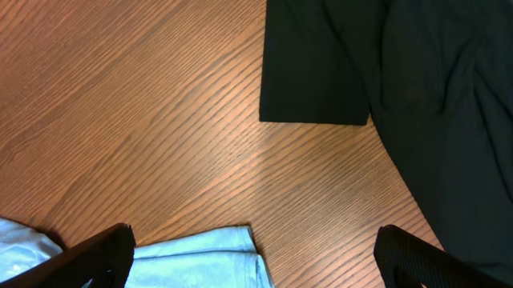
What's the left-right separation from the fingertips to the blue cloth at (212, 259)? Reply in plain English. Looks like 0.058 m to the left.
Vertical offset of the blue cloth at (212, 259) w.r.t. gripper axis, end-effector frame. Reply in plain English. The blue cloth at (212, 259) is 0.222 m down.
Tell me the distance from the camera to the blue cloth at (212, 259). Reply in plain English. 0.355 m or so.
